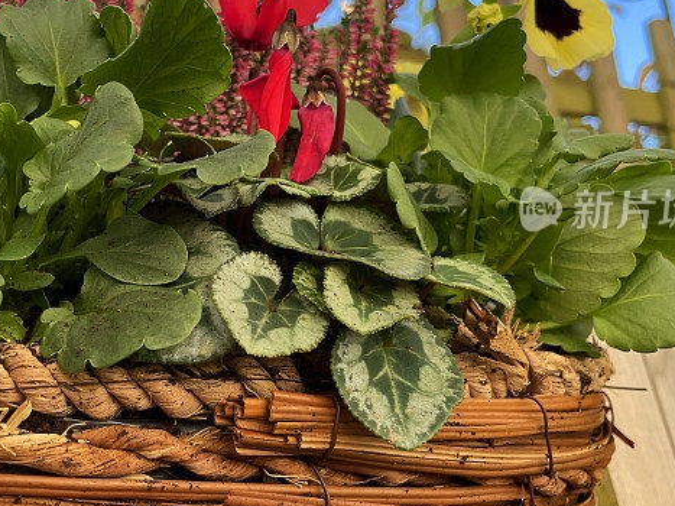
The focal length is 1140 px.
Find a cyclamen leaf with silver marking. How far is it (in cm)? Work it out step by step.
Location: (341, 236)
Endpoints: (255, 213), (430, 260)
Apparent size = sqrt((430 - 255)^2 + (260 - 213)^2) = 181 px
Physical size ≈ 4.3 cm
Depth = focal length * physical size / apparent size = 1140 * 4.3 / 181 = 27.1 cm
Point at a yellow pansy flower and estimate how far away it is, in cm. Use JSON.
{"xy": [538, 2], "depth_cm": 36.4}
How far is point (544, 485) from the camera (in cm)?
27.8
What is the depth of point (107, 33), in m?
0.29
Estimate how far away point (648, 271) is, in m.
0.32
